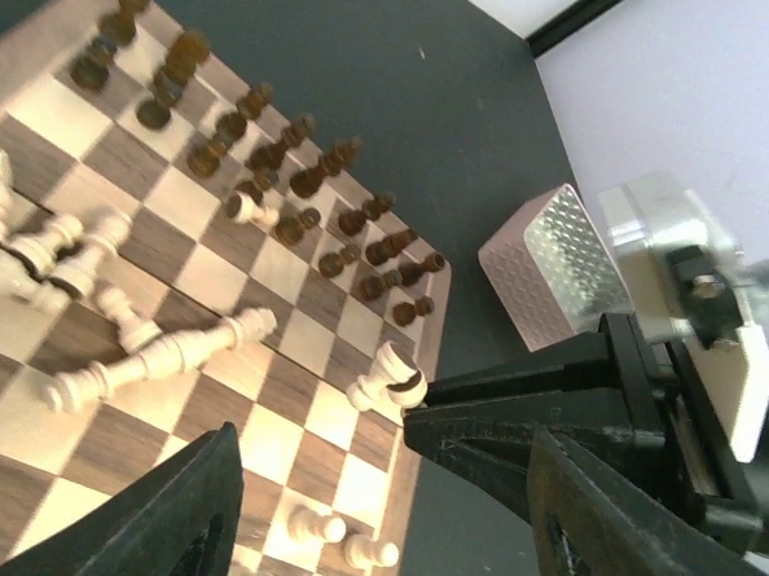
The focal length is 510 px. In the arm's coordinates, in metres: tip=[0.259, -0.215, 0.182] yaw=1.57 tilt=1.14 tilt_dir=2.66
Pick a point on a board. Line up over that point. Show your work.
Board: pixel (43, 467)
Spot straight below the gripper: (112, 502)
Offset right in the picture ≈ -0.026 m
Offset up in the picture ≈ 0.010 m
Picture right, in the arm's axes = (cos(yaw), sin(yaw)) = (cos(1.57), sin(1.57)) = (0.001, 1.000)
Picture up, in the arm's axes = (-sin(yaw), cos(yaw)) = (-1.000, 0.001)
Move = offset right × picture right + offset up × picture up = -0.026 × (0.001, 1.000) + 0.010 × (-1.000, 0.001) = (-0.010, -0.026) m
Goal = tip + move = (0.259, -0.215) + (-0.010, -0.026) = (0.249, -0.241) m
Distance to move = √((-0.010)² + (-0.026)²) = 0.028 m
Lined up before the move (within 0.02 m)? 0.028 ≥ 0.02, so no
